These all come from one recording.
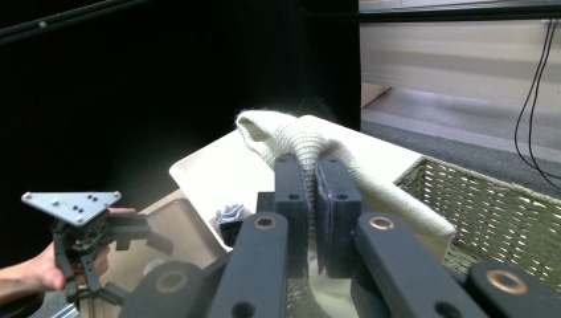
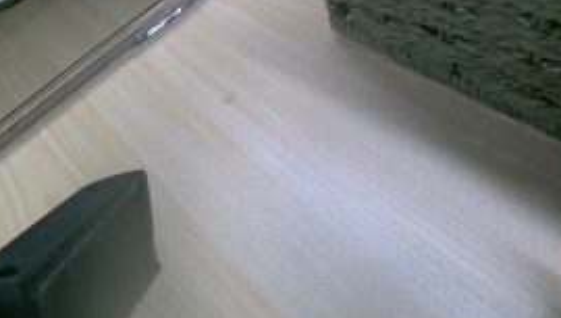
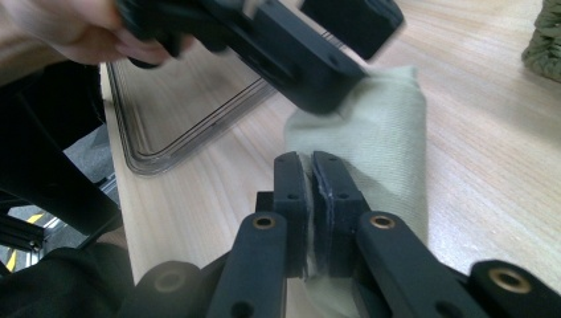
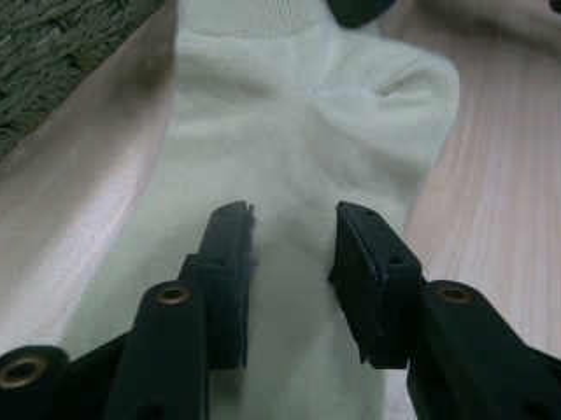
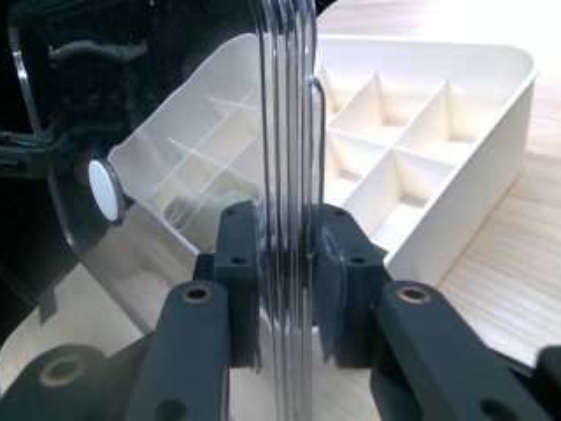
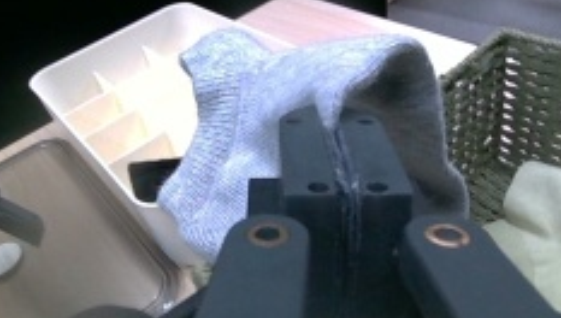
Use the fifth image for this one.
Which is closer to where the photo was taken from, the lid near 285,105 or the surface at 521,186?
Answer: lid near 285,105
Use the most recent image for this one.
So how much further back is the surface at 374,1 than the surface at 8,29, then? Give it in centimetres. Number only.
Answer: 31.1
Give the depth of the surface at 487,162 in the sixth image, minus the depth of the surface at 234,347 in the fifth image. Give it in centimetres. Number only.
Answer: 32.8
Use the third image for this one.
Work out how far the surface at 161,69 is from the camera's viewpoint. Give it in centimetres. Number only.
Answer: 24.6
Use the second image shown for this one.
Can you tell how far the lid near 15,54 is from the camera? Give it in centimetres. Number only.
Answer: 26.9
